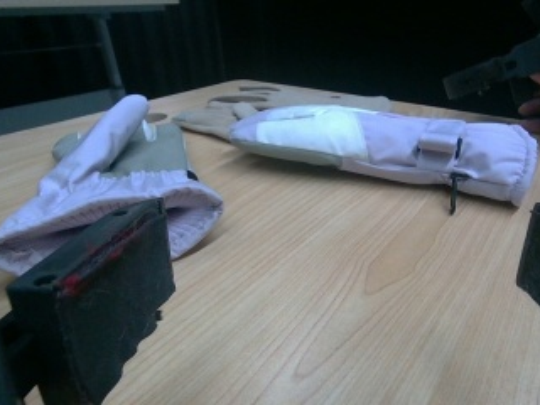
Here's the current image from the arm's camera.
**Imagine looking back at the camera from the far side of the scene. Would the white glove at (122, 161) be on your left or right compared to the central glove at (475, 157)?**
right

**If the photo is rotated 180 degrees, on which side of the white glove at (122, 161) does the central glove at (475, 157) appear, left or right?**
left

